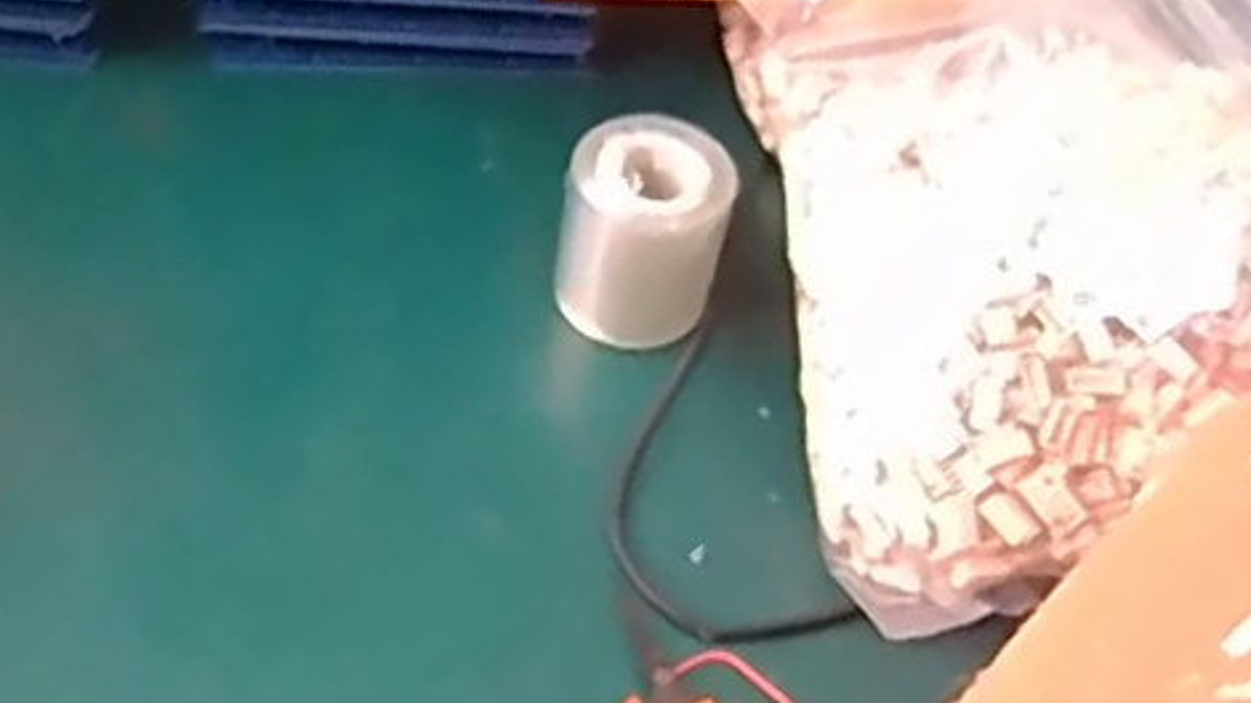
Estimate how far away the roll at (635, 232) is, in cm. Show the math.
Edges: (649, 112), (648, 351)
Real size ≈ 8.6 cm
Size in pixels = sqrt((649 - 648)^2 + (351 - 112)^2) = 239 px
Focal length ≈ 1480 px
Depth = focal length * real size / size in pixels = 1480 * 8.6 / 239 = 53.3 cm
